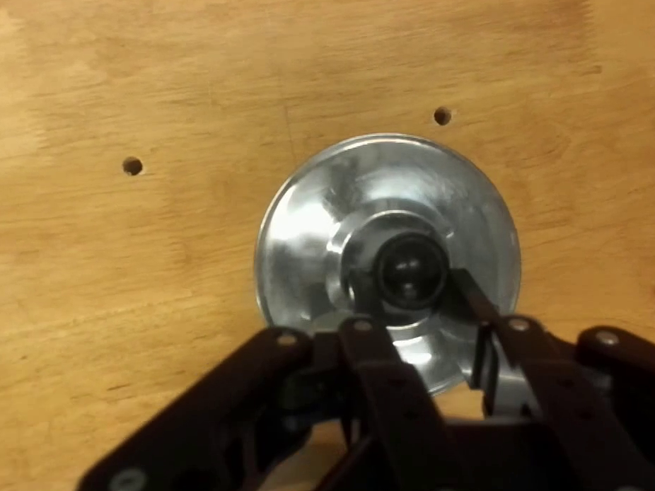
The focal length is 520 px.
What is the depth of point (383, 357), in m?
0.113
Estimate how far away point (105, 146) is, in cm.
26.0
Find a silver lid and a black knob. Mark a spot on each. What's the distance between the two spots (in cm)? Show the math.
Silver lid: at (386, 184), depth ≈ 18.7 cm
Black knob: at (411, 258), depth ≈ 17.1 cm
Offset in the image plane ≈ 2.7 cm
Depth offset = 18.7 - 17.1 = 1.6 cm
Total distance = √(offset in the image plane² + depth offset²) = √(2.7² + 1.6²) = 3.1 cm
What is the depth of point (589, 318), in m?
0.279
